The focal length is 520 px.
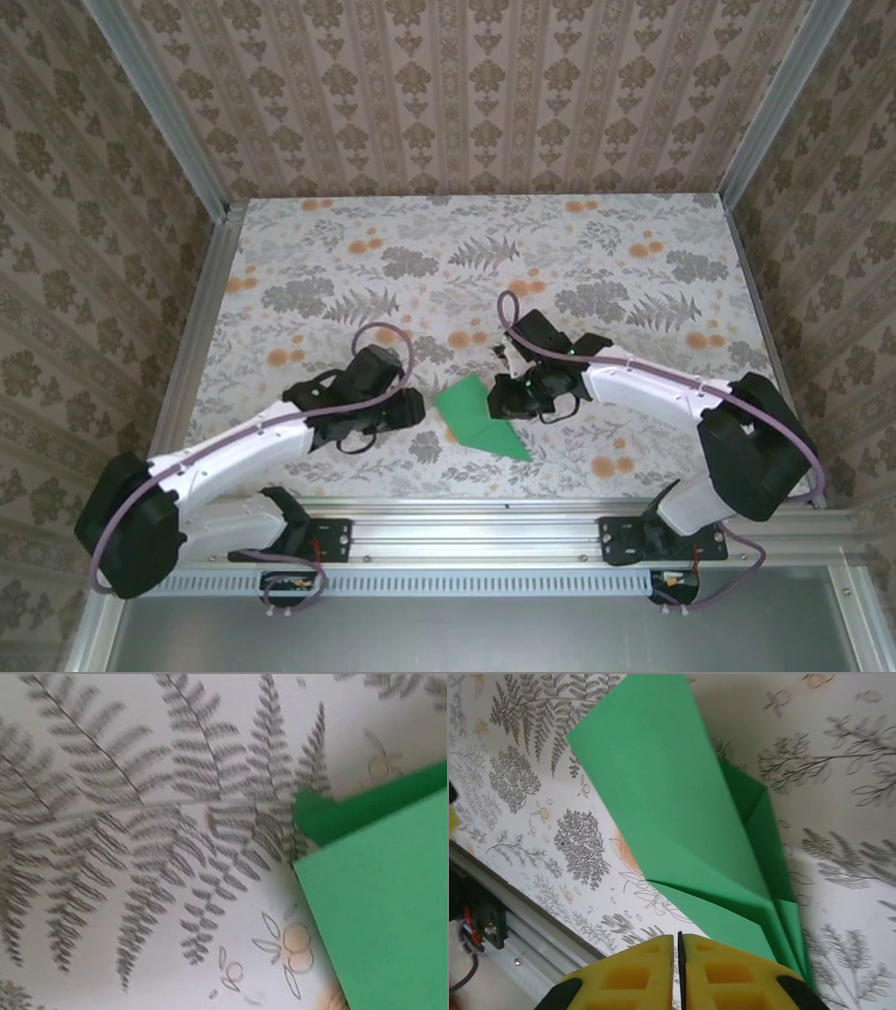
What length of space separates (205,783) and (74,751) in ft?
0.13

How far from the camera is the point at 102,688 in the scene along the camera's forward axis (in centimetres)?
14.9

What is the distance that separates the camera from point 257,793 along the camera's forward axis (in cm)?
16.7

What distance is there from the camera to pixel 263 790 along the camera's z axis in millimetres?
168

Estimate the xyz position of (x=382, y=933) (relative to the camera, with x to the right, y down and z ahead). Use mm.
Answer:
(51, 29, 162)

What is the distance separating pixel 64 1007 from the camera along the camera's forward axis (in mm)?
142

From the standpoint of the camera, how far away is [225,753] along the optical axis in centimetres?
16.3

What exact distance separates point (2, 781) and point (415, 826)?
11.5 cm

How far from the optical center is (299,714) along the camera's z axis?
0.570 feet

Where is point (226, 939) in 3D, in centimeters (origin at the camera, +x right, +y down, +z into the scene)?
(0.1, 3.1, 16.1)

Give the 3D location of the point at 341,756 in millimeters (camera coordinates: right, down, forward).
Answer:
(40, -29, 180)

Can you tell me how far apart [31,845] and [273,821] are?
0.244 ft

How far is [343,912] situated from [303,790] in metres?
0.04

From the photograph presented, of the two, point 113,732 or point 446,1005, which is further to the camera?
point 446,1005

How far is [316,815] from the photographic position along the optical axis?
0.17 m

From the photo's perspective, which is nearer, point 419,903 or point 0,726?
point 0,726

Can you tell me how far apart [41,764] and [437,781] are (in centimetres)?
11.3

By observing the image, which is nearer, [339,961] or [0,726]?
[0,726]

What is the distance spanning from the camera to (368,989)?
169 mm

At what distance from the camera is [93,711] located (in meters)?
0.15
